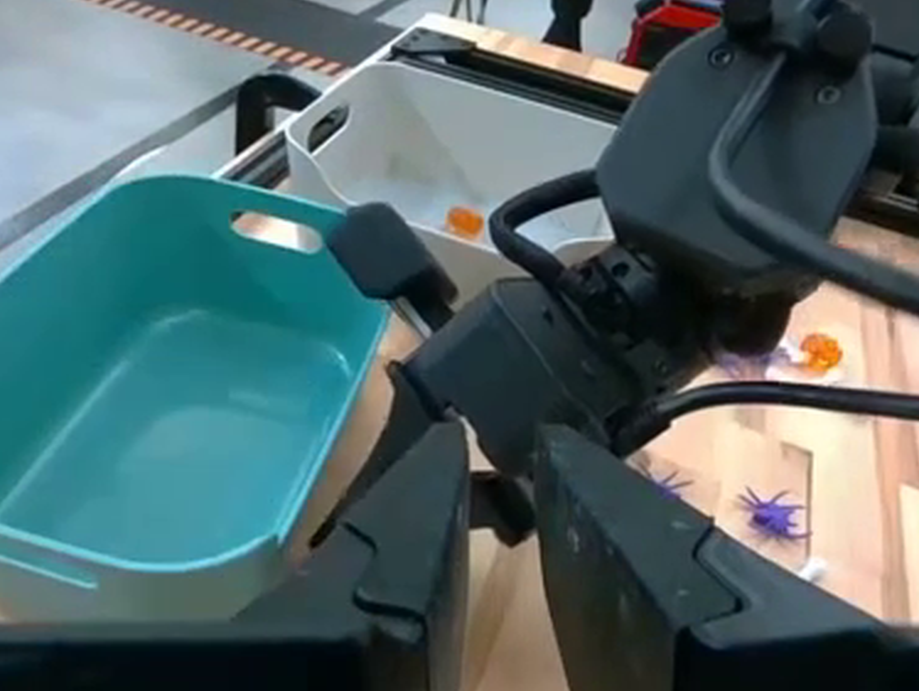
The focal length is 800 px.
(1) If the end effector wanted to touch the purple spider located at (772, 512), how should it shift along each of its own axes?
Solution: right 15.1 cm, down 16.0 cm and forward 22.8 cm
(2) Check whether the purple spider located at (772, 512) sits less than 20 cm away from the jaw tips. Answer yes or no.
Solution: no
